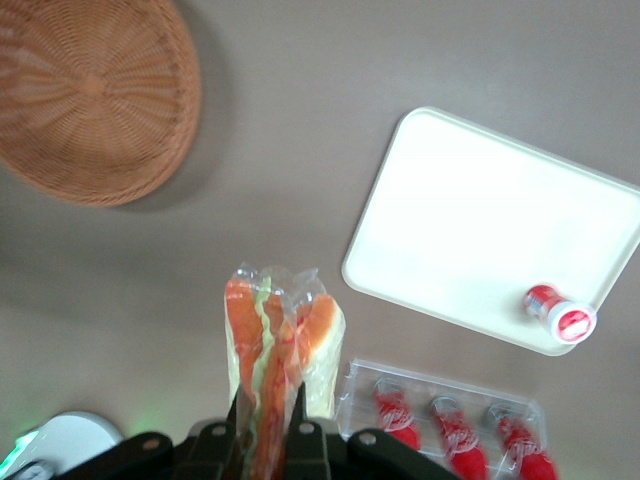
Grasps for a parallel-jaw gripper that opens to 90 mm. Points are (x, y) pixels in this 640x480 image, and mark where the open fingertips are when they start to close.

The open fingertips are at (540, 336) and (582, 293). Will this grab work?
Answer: Yes

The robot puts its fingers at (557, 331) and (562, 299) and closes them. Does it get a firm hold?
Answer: No

